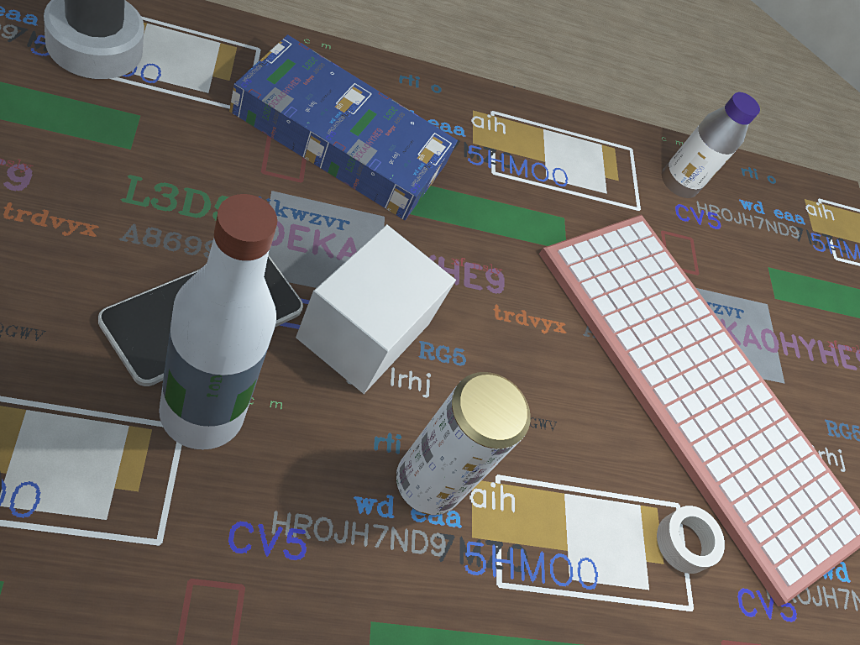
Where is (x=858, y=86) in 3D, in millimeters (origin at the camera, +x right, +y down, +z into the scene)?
(1398, -771, 2828)

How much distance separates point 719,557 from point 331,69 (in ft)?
1.756

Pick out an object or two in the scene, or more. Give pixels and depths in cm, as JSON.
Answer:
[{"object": "can", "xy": [463, 443], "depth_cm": 54.0}, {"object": "keyboard", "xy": [710, 405], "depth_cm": 75.6}]

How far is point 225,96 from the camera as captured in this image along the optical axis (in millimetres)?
786

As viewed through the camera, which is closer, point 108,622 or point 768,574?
point 108,622

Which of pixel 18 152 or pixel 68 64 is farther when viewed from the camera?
pixel 68 64

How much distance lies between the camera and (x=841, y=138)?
8.738ft

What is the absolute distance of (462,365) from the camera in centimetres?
71.6

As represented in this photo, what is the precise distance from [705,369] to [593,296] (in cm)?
12.0

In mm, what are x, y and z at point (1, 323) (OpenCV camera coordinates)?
(-302, 1, 611)

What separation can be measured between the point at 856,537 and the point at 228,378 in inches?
21.61

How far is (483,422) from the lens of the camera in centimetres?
53.6

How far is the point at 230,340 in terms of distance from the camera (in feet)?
1.616

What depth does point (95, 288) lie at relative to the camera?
0.648 meters

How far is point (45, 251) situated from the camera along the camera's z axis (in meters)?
0.651

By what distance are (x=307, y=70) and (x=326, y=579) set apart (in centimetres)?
44.9

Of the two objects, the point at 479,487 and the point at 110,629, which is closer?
the point at 110,629

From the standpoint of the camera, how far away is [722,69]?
2654mm
